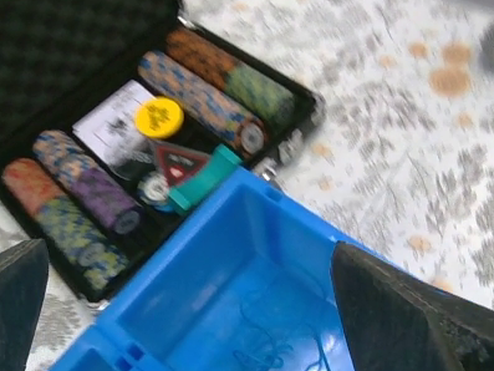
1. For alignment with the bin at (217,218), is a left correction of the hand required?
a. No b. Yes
a
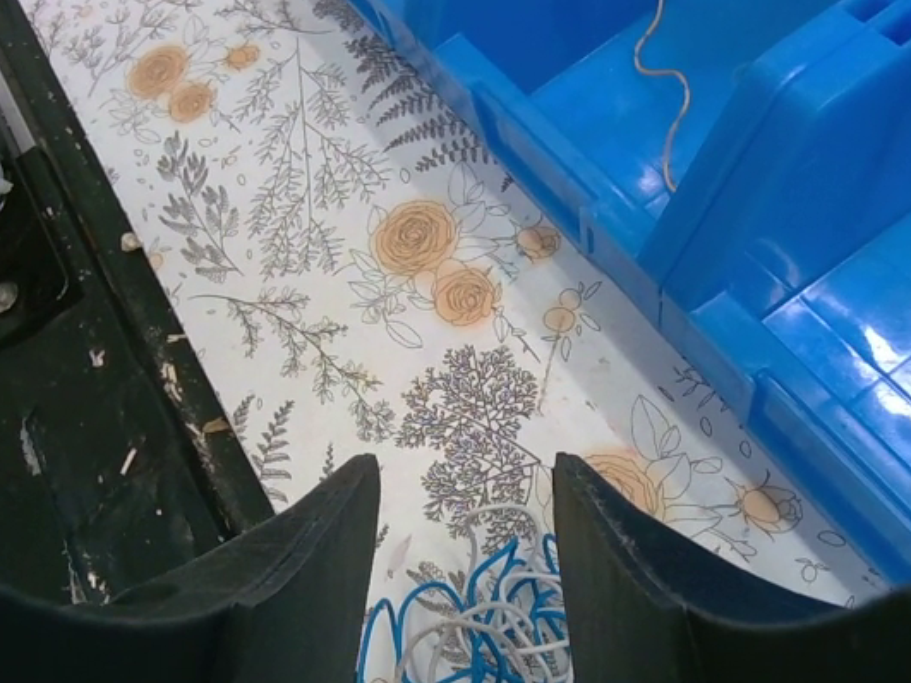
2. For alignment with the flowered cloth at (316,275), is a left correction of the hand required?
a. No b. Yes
b
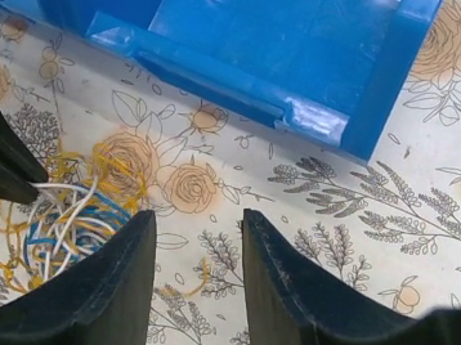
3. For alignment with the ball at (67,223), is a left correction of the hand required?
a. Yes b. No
a
